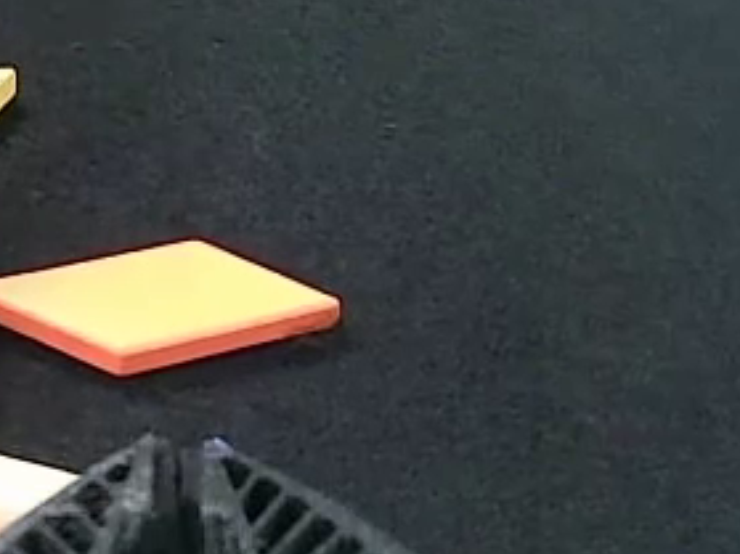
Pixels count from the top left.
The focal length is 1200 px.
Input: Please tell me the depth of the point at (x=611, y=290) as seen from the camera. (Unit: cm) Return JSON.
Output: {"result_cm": 27.4}
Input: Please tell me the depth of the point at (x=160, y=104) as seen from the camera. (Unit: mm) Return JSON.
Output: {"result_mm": 287}
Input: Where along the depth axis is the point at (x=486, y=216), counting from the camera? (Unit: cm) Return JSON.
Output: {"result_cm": 28.2}
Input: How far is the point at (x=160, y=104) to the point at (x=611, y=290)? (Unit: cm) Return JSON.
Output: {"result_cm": 11.4}
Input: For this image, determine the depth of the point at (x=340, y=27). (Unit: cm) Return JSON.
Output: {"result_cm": 31.9}
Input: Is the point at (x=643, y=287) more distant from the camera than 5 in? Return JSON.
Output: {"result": true}
